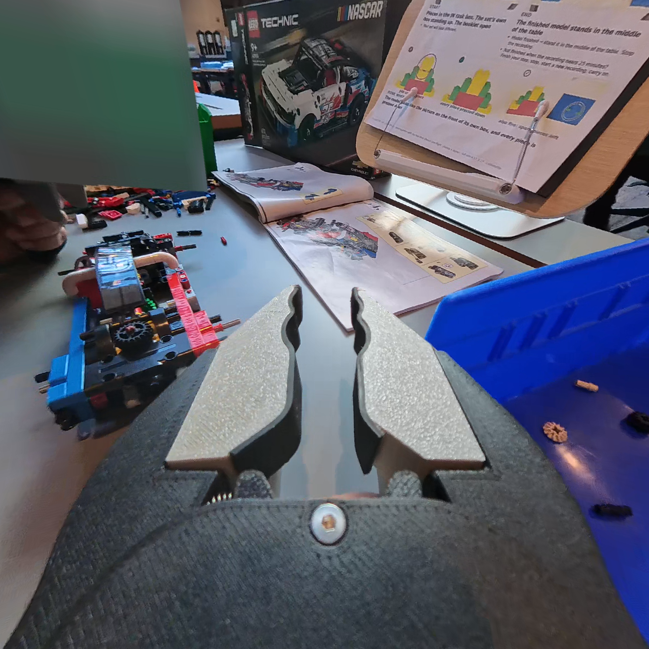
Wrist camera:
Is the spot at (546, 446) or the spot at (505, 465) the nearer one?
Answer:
The spot at (505, 465)
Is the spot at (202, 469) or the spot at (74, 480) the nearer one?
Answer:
The spot at (202, 469)
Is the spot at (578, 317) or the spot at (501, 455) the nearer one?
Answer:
The spot at (501, 455)
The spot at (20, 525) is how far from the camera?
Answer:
15.7 cm
